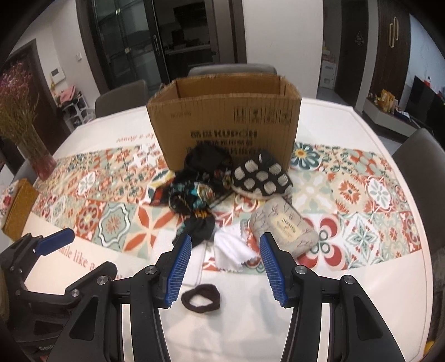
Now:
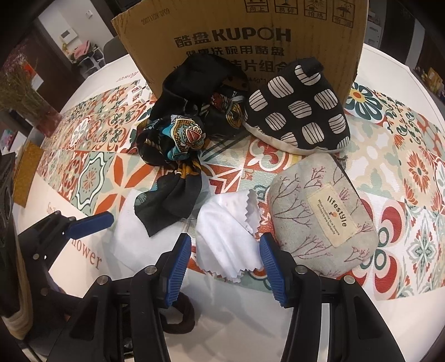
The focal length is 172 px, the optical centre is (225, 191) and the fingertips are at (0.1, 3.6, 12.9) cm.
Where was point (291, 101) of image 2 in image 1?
[257, 172]
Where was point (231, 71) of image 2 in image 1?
[224, 156]
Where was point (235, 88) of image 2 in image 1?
[225, 164]
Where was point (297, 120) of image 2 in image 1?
[261, 182]
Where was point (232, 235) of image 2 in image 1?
[234, 245]
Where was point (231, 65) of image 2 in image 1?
[223, 151]
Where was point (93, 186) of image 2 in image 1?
[120, 228]
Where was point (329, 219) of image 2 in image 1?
[285, 229]
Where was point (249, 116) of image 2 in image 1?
[234, 182]
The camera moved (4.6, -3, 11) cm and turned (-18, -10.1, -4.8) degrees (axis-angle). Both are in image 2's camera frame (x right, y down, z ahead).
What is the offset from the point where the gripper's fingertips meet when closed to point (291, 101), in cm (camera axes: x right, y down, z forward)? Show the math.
In image 1: (257, 172)
Lens distortion: too large to triangulate
Depth: about 11.0 cm
Right of the camera: about 5.1 cm
Down from the camera: about -6.8 cm
Offset = (right, down, depth) - fingertips = (5.1, -6.8, 11.0) - (0.1, 3.6, 12.9) = (5.0, -10.4, -1.9) cm
Would the fingertips close on that exact spot? no
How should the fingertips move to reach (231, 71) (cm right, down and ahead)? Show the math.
In image 1: (224, 156)
Lens distortion: large, but it has little effect on this depth
Without the rotation = (224, 156) rotated by (18, 10.1, 4.8) degrees = (263, 94)
Shift in x = 263 - 231 = 32 px
Pixels from centre = 263 - 225 = 38 px
Depth = (focal length * move right - pixels from centre * move ahead) / shift = (172 * 4.6 - 38 * 11) / 32 = (791.2 - 418) / 32 = 373.2 / 32 = 11.7 cm
Right of the camera: about 0.5 cm
Down from the camera: about -10.0 cm
Offset = (right, down, depth) - fingertips = (0.5, -10.0, 11.7) - (0.1, 3.6, 12.9) = (0.4, -13.6, -1.2) cm
Would the fingertips close on that exact spot? no
